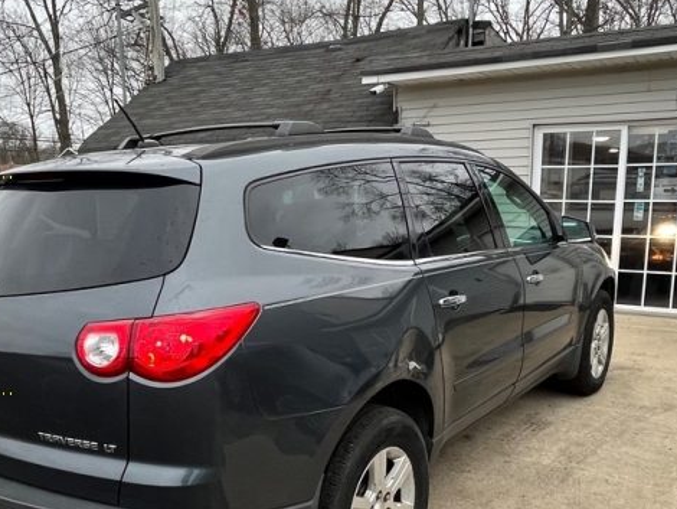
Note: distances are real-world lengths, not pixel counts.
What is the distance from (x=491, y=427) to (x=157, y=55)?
12.7 meters

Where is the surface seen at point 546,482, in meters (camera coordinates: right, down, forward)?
(1.05, 1.16, 3.35)

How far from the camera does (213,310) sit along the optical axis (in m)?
1.79

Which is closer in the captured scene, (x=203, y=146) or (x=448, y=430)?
(x=203, y=146)

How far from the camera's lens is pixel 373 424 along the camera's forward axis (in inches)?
87.7

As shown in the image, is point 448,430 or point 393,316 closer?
point 393,316

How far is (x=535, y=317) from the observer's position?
11.8ft

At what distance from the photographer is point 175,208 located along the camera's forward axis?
1.97 metres

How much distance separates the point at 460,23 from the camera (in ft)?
38.0

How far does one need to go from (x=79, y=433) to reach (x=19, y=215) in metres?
0.87

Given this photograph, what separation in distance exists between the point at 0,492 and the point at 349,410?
3.60 feet

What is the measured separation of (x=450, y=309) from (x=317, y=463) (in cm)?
99

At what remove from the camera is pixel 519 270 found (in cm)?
344

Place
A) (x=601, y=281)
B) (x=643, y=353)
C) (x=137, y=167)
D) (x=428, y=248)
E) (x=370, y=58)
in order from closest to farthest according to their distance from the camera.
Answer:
(x=137, y=167) < (x=428, y=248) < (x=601, y=281) < (x=643, y=353) < (x=370, y=58)

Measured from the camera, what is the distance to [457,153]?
3.36 metres

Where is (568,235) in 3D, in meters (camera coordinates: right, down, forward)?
(1.47, -0.11, 4.43)

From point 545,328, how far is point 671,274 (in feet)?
15.1

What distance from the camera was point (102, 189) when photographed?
2110 mm

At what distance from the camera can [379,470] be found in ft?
7.51

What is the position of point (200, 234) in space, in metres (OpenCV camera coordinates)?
(-0.40, -0.06, 1.92)

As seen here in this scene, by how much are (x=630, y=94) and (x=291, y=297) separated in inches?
260

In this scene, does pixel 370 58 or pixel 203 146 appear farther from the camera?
pixel 370 58

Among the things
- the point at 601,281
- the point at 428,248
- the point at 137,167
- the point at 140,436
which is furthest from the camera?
the point at 601,281
